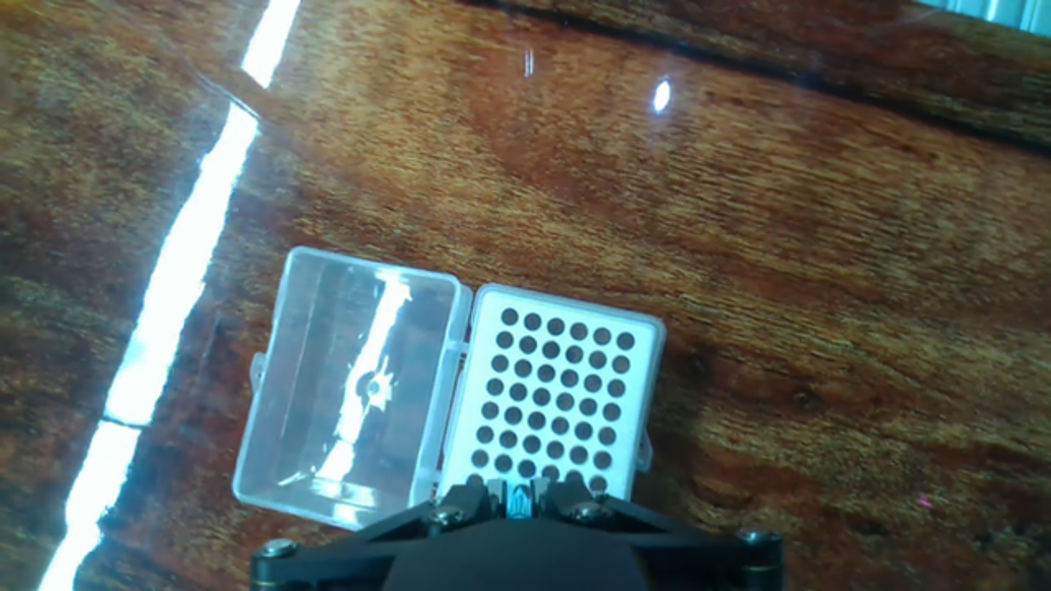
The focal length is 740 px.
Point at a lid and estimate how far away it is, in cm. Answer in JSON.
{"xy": [340, 445], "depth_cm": 37.9}
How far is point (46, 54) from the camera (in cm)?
40.2
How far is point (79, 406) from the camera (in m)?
0.386
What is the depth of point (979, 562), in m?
0.368
